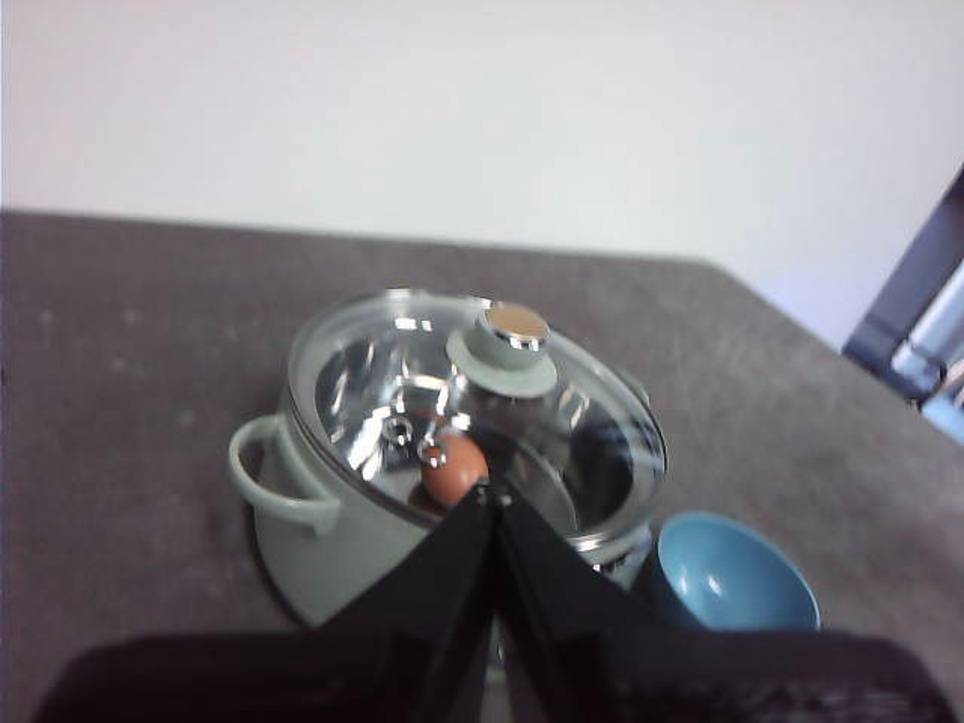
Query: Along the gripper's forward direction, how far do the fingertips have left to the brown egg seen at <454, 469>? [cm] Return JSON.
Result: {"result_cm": 28.3}
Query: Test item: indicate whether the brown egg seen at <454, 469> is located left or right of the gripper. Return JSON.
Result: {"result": "left"}
